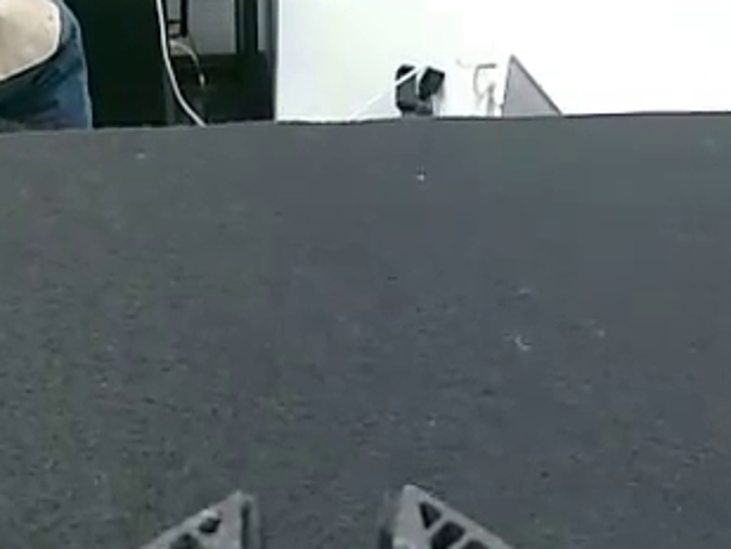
From this vantage point, how far off is point [673, 389]?
A. 313mm
B. 198mm
C. 79mm
D. 125mm
Answer: A
What is the Euclidean distance between point [673, 389] and point [396, 296]?
A. 164mm
B. 89mm
Answer: B
Measure how much further back point [585, 150] is relative to point [651, 531].
A. 100mm
B. 242mm
C. 155mm
D. 377mm
Answer: C
Checking: how far is point [396, 296] from my camera right now?
A. 120mm
B. 345mm
C. 242mm
D. 171mm
Answer: B
Point [651, 531] from point [585, 150], distance?
A. 417mm
B. 193mm
C. 903mm
Answer: B
Is point [486, 410] more than 200mm from where the picture was taken?
A. Yes
B. No
Answer: A
How far away does point [1, 164] sit from the point where this was shot?
A. 593mm
B. 403mm
C. 873mm
Answer: B
